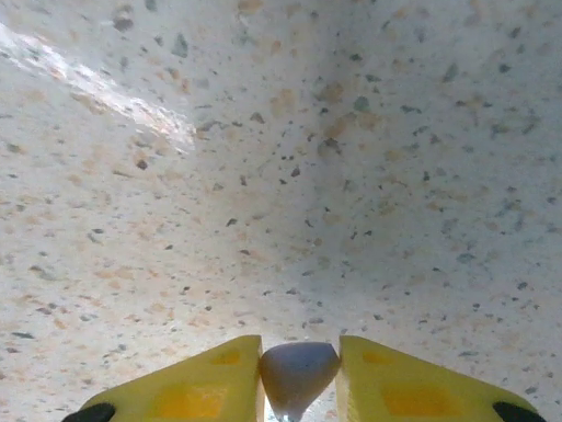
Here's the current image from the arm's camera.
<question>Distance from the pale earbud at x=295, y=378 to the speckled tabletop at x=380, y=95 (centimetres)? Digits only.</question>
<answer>5.8</answer>
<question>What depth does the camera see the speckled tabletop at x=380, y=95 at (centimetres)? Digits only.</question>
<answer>7.5</answer>
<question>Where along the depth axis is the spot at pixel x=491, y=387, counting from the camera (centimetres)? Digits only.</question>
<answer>6.7</answer>
